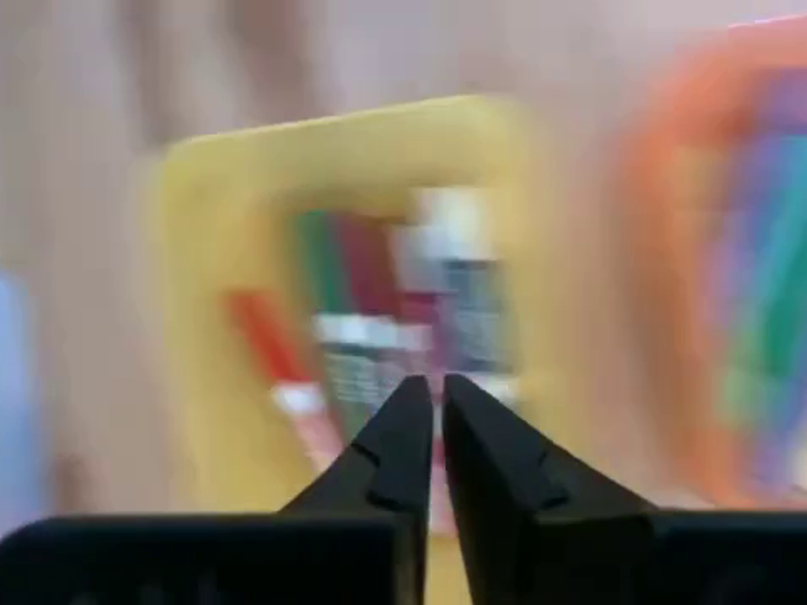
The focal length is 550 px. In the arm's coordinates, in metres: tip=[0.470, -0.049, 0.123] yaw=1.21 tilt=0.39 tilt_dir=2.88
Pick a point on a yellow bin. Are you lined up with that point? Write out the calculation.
Yellow bin: pixel (241, 178)
Where the gripper would land: (422, 358)
Gap right in the picture: about -0.073 m
Gap up in the picture: about 0.072 m
Picture right, in the arm's axes = (cos(yaw), sin(yaw)) = (cos(1.21), sin(1.21)) = (0.353, 0.936)
Picture up, in the arm's axes = (-sin(yaw), cos(yaw)) = (-0.936, 0.353)
Move = gap right * picture right + gap up * picture up = -0.073 * (0.353, 0.936) + 0.072 * (-0.936, 0.353) = (-0.093, -0.043) m
Goal = tip + move = (0.470, -0.049) + (-0.093, -0.043) = (0.377, -0.092) m
Distance to move = sqrt((-0.093)^2 + (-0.043)^2) = 0.102 m
Lined up (within 0.02 m)? 0.102 >= 0.02, so no
